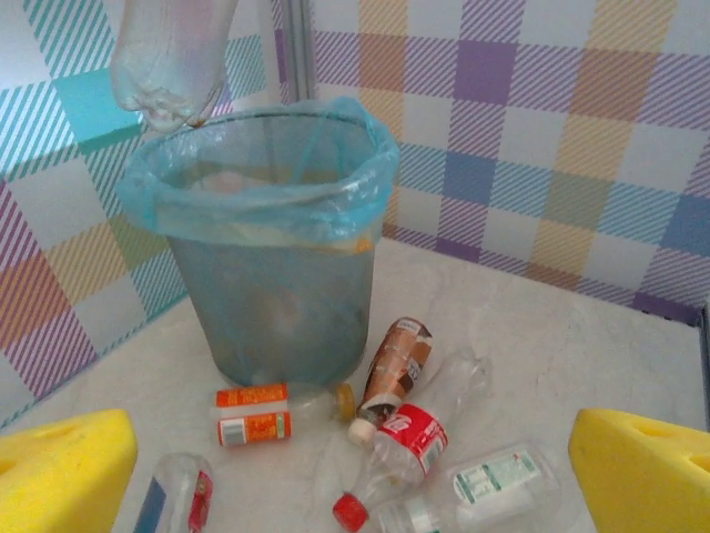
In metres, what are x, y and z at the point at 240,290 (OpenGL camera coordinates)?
(-0.101, -0.021, -0.405)

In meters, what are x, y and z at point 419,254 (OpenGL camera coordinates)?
(0.128, 0.024, -0.787)

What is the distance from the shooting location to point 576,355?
22.97 inches

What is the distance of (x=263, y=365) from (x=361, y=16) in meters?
0.585

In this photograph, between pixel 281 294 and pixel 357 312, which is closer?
pixel 281 294

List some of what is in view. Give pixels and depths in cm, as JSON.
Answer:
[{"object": "red-label bottle", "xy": [413, 431], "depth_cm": 42.7}]

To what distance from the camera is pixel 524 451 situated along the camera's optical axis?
0.402 m

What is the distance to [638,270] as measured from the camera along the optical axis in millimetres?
693

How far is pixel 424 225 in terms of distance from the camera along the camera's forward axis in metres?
0.864

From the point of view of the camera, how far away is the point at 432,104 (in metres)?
0.732

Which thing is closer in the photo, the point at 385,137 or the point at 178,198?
the point at 178,198

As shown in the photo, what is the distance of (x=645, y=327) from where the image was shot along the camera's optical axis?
62.5 cm

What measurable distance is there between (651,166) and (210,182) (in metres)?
0.610

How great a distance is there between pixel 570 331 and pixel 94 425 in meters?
0.654

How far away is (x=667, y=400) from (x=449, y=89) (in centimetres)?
53.4

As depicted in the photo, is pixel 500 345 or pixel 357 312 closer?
pixel 357 312

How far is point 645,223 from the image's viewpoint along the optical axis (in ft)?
2.148

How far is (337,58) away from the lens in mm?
775
